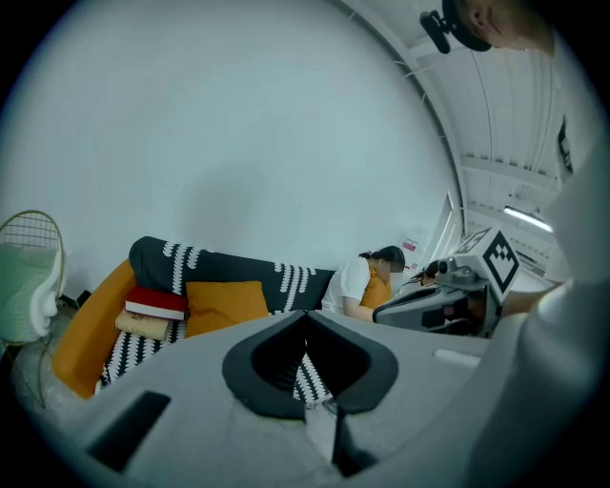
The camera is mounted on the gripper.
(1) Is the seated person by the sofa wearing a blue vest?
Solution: No, the vest is orange.
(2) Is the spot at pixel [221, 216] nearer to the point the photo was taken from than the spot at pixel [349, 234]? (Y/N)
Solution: Y
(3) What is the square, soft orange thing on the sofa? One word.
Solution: Pillow
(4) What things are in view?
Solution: A sofa with a patterned cover, a pillow, books, a chair, people and grippers are in view against a pale wall.
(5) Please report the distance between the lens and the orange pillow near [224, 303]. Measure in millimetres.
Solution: 536 millimeters
